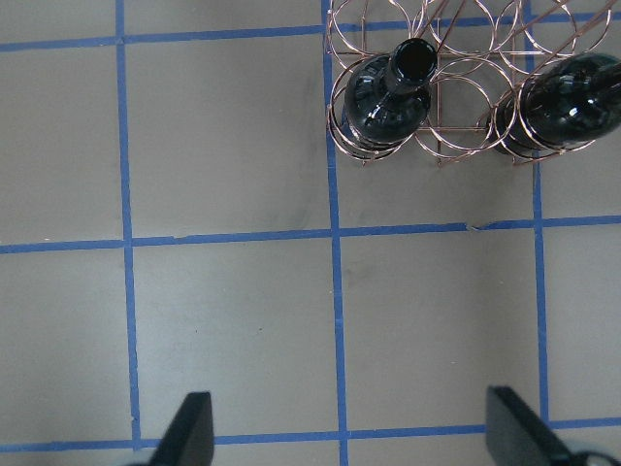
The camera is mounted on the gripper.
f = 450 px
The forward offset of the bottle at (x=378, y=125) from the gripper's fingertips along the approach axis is 20.9 cm.
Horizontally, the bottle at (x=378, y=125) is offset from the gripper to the right.
